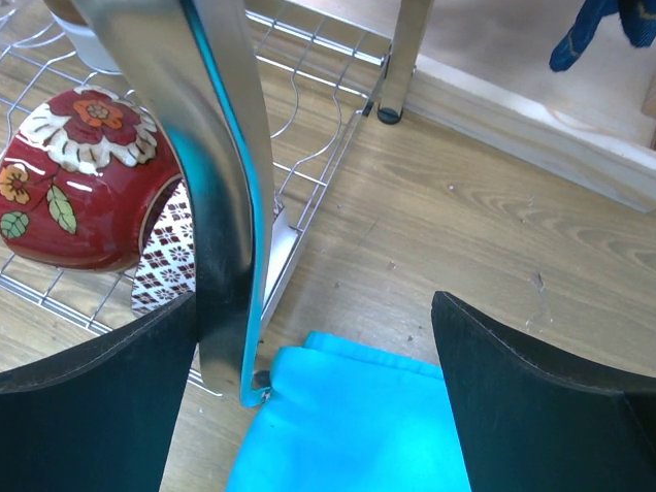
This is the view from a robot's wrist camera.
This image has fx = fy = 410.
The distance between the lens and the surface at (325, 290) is 33 centimetres.
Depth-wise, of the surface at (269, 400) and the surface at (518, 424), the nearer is the surface at (518, 424).
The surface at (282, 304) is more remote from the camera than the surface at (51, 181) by 13 centimetres.
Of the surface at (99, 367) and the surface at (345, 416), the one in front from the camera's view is the surface at (99, 367).
